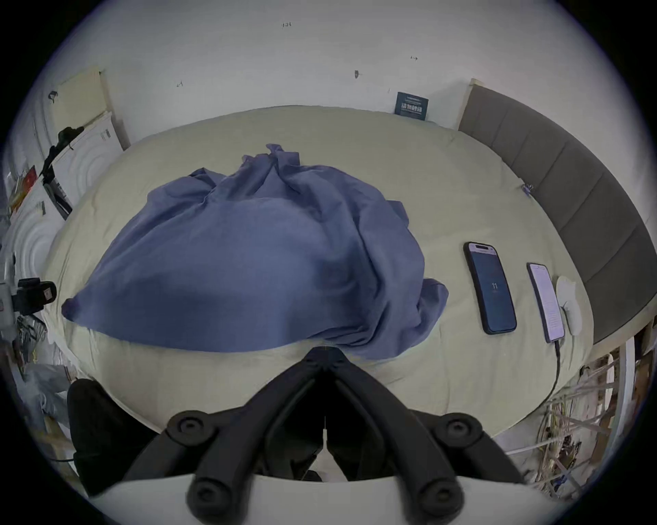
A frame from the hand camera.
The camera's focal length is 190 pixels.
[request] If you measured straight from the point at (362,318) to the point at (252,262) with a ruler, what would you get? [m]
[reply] 0.134 meters.
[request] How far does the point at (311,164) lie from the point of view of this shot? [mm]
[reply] 359 millimeters.
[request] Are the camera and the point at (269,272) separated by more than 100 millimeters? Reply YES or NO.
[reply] YES.
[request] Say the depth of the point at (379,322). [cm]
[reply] 17.7 centimeters.
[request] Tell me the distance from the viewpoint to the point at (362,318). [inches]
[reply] 7.2 inches.
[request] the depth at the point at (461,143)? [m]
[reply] 0.533 meters.
